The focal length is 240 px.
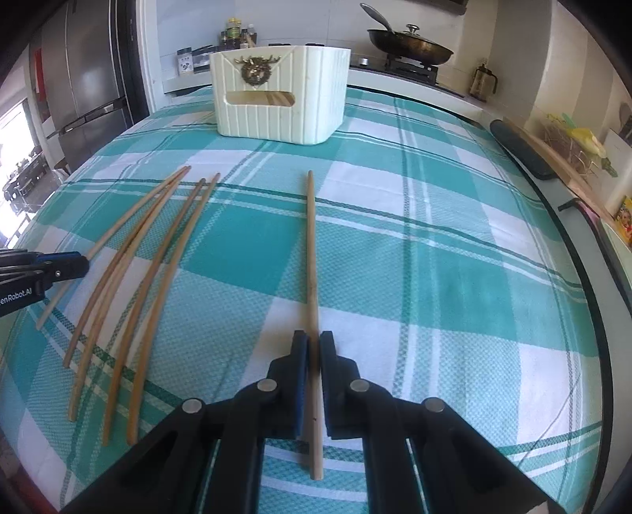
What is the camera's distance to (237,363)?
0.387ft

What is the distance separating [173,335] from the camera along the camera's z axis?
0.123m

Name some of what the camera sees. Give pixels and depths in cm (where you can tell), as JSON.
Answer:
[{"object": "table", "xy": [369, 263], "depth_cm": 16.1}, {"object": "wok", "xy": [410, 49]}, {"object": "fridge", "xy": [91, 79]}, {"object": "cutting board", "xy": [553, 157]}]

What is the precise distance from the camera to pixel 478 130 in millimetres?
437

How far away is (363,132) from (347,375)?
332mm

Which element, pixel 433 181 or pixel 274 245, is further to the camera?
pixel 433 181

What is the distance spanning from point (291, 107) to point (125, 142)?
347 mm

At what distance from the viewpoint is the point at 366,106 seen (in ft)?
1.317

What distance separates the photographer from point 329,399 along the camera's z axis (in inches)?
2.88

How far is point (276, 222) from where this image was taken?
0.593ft

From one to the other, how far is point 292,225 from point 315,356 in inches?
3.88

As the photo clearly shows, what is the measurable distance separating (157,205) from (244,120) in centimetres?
15.5

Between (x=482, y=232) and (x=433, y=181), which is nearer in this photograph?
(x=482, y=232)

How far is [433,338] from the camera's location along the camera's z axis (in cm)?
13.0

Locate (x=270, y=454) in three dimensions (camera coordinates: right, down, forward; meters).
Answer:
(-0.020, 0.086, 0.091)

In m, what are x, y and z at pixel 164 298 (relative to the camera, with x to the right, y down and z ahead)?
(-0.095, 0.016, 0.135)

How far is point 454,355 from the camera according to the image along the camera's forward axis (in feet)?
0.404

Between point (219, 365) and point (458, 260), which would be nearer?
point (219, 365)
